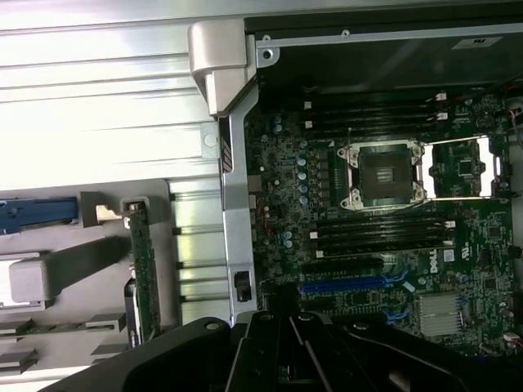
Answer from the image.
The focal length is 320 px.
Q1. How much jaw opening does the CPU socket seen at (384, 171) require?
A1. Maybe 7.9 cm.

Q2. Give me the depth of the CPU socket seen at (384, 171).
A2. The depth is 35.4 cm.

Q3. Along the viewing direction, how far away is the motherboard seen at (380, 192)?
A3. It's about 35.4 cm away.

